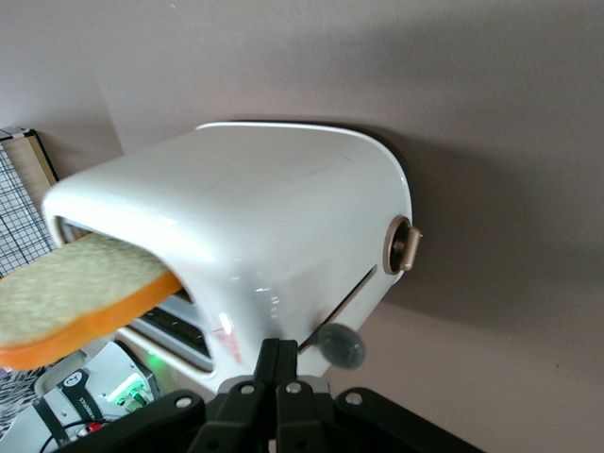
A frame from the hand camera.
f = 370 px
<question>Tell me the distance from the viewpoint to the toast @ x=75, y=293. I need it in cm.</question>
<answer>18.6</answer>
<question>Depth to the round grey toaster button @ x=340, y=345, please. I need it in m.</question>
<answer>0.165</answer>
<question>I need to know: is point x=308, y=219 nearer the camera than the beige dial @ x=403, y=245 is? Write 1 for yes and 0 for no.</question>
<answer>1</answer>
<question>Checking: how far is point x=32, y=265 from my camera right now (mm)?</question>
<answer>223</answer>
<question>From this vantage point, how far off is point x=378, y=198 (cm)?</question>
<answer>21.8</answer>
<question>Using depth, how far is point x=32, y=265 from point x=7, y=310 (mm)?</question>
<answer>45</answer>
